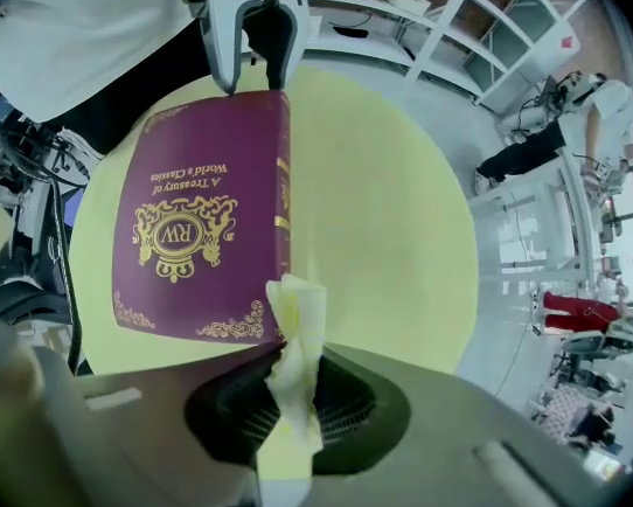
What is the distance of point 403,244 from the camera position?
177 millimetres

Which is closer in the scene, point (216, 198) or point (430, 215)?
point (216, 198)

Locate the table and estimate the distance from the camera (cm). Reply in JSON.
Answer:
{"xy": [389, 194], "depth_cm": 18.0}

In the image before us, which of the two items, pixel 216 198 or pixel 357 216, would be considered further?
pixel 357 216

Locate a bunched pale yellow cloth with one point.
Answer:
(297,334)

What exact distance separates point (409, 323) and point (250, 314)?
0.527 feet

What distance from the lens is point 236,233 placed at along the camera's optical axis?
12.4 cm

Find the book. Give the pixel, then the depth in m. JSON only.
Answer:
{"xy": [195, 222], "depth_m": 0.118}

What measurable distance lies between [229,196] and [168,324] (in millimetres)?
116

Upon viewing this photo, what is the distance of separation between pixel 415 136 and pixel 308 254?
209 millimetres

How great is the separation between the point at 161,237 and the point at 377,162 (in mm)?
226

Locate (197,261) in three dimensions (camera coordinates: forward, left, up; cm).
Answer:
(11.6, 8.9, -0.6)

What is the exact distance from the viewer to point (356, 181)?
177 millimetres

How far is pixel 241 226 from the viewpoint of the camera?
123 millimetres

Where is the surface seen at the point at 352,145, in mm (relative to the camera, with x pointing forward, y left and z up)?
(181, -42, 122)

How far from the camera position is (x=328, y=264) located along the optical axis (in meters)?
0.168

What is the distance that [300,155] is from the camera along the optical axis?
0.564ft

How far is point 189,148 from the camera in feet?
0.393

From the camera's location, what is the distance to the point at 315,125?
0.584 ft
